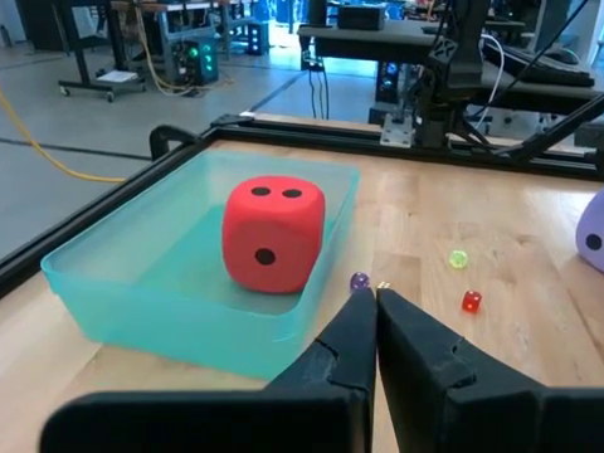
Measure how far the surface at (74, 181) and the surface at (297, 308) are from each other. In millimeters, please. Roughly is fine. Use a full sentence.
The straight-line distance between the surface at (74, 181) and the surface at (297, 308) is 2818 millimetres.
Please report the distance between the lens and the surface at (488, 347). In millimeters, please. Roughly is fine. Use a full sentence.
The surface at (488, 347) sits 309 millimetres from the camera.
How far away from the viewer does the surface at (569, 103) sit? In millimeters, please. Roughly is fine. Use a full sentence.
The distance from the camera to the surface at (569, 103) is 863 millimetres.
Is the surface at (308, 219) nearer than 200 millimetres to the camera or not? Yes or no?
no
